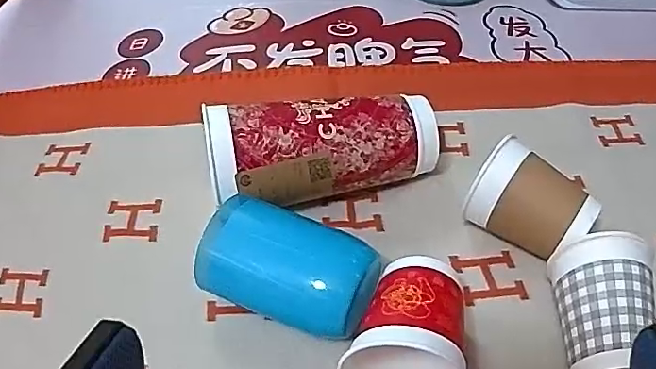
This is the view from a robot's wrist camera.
From the camera's view, is it untrue that the blue cup located at x=285, y=267 is not to the right of the red paper cup located at x=410, y=341? No
If the gripper were lined up over the tall red patterned tumbler but meant to reach the grey checked cup located at x=603, y=310, which way should it shift in the image, left or right? Right
Putting the grey checked cup located at x=603, y=310 and the tall red patterned tumbler in a lunchbox without changing their sideways order in the image, on which side does the grey checked cup located at x=603, y=310 end up: left or right? Right
If you crop this photo from the bottom edge upward, is the tall red patterned tumbler the last of the two to be cut away, compared with the blue cup located at x=285, y=267? Yes
